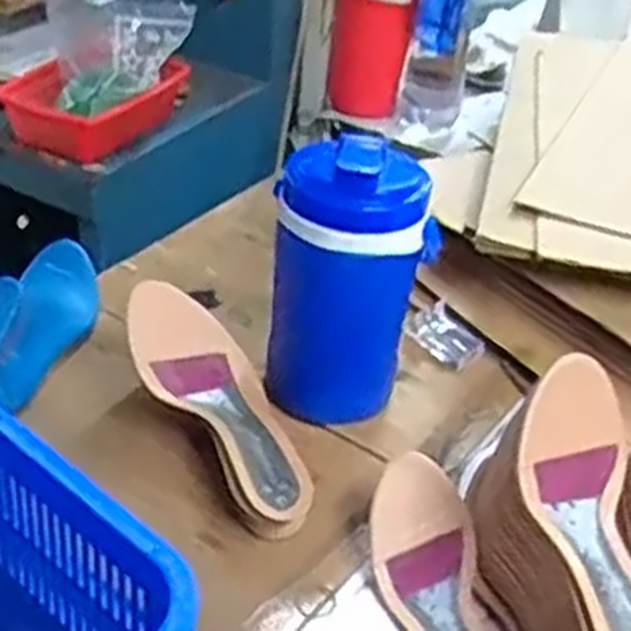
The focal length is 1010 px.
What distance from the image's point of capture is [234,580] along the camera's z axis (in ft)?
2.54

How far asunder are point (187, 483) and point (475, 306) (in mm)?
381

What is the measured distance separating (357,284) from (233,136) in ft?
2.44

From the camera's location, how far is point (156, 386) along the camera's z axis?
86.1 cm

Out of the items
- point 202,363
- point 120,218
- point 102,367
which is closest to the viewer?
point 202,363

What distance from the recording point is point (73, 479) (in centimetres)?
64.5

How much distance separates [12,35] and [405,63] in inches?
21.86

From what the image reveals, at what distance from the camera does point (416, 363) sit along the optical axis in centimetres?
101.9

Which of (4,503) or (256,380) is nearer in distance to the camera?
(4,503)

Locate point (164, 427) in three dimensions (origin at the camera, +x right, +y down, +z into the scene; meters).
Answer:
(-0.135, 0.100, 0.896)

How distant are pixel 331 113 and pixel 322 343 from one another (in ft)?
2.17

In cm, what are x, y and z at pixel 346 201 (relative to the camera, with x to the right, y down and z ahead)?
(2.5, -9.2, 81.4)

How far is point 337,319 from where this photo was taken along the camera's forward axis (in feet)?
2.92

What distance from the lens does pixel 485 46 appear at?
1.71 metres

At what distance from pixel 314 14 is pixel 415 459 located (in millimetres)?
859

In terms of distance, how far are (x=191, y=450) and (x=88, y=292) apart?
249mm

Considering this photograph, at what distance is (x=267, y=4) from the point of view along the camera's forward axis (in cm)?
146.4

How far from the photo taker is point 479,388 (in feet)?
3.27

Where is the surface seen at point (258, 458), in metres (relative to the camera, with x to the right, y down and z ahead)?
(-0.045, 0.115, 0.807)

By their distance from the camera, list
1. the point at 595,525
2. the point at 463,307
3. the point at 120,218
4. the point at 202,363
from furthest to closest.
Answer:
the point at 120,218 → the point at 463,307 → the point at 202,363 → the point at 595,525

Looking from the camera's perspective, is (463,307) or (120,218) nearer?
(463,307)

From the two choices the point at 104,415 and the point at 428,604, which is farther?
the point at 104,415

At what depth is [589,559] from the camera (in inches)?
26.09
